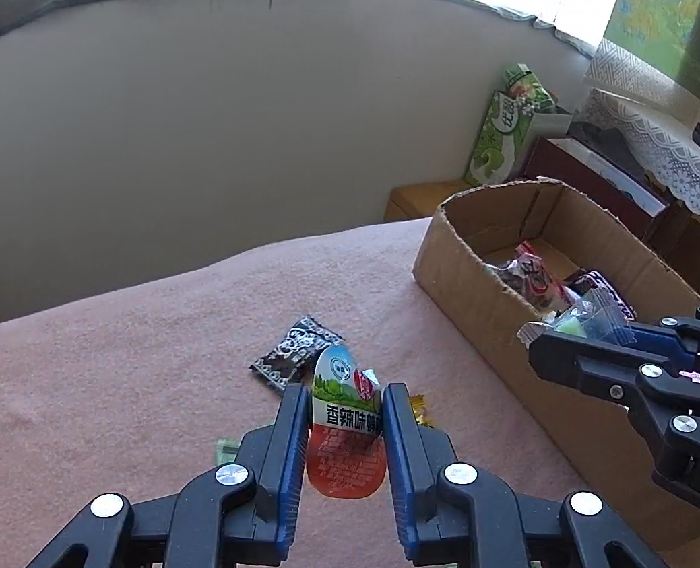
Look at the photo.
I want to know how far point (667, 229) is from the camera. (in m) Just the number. 1.134
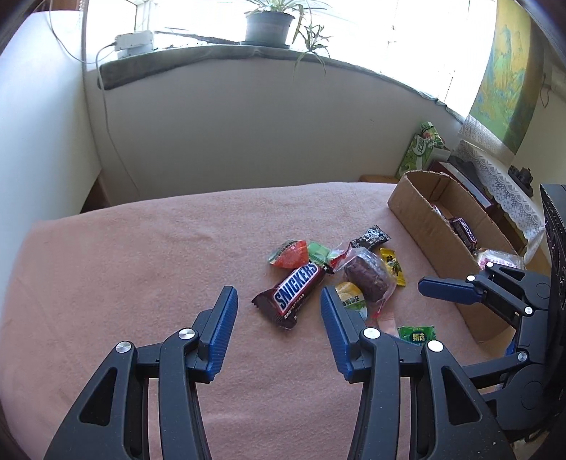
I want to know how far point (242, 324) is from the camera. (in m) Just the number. 0.171
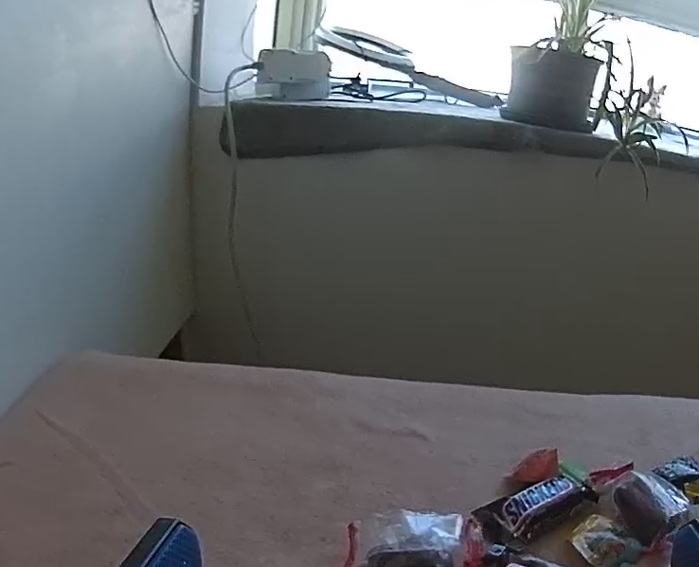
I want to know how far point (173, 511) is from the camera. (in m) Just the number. 0.325
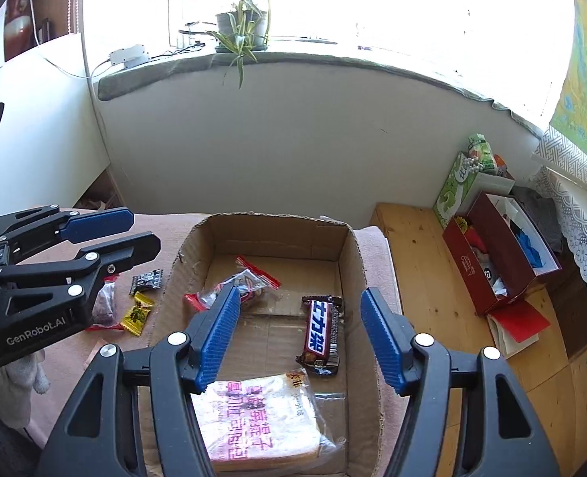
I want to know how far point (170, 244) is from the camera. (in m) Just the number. 0.307
